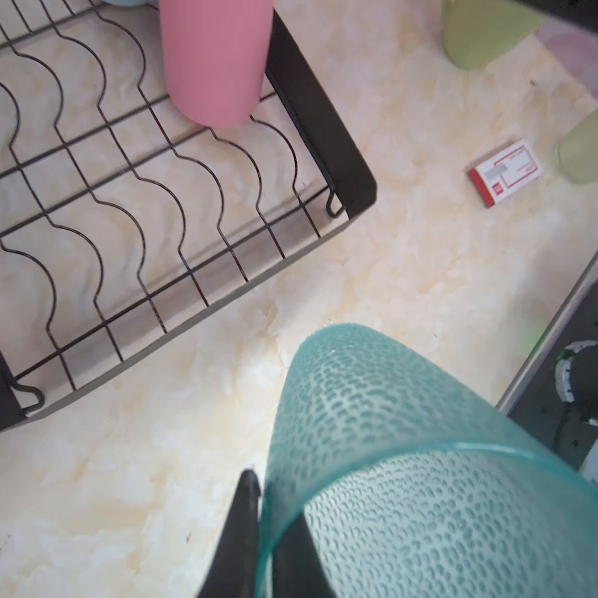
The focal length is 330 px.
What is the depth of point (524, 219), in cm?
33.9
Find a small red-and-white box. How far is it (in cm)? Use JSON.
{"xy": [510, 169], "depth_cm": 33.1}
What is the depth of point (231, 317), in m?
0.281
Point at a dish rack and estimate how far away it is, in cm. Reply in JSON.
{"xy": [74, 221], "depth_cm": 25.0}
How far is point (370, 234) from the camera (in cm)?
31.0
